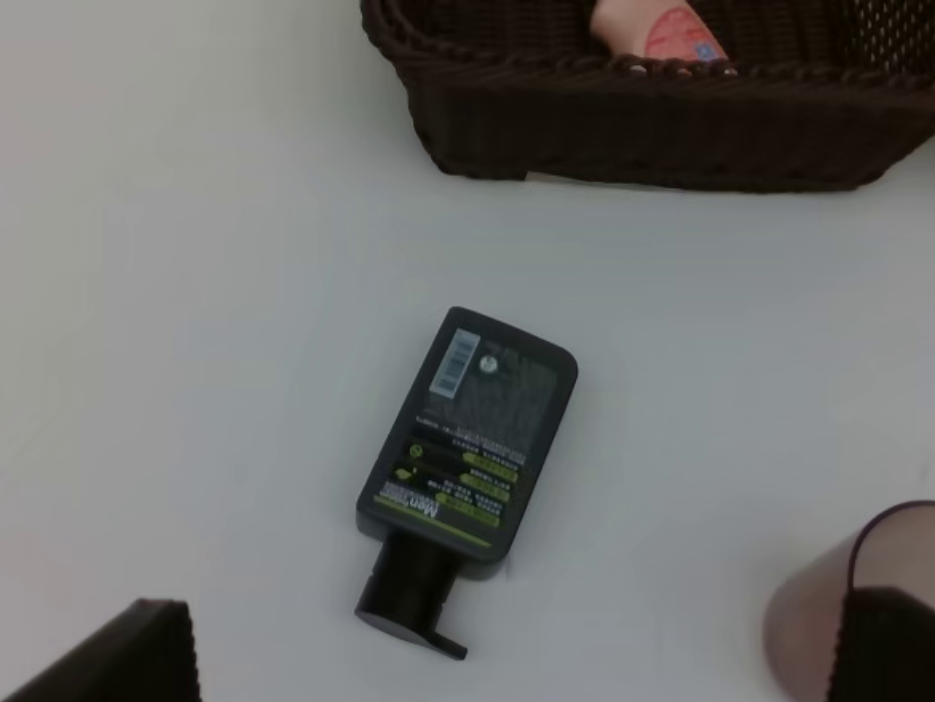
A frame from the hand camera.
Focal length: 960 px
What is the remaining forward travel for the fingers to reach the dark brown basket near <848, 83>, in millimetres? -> Around 324 mm.
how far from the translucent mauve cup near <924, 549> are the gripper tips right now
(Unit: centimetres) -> Around 28.3 cm.
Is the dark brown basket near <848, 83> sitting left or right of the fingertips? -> Right.
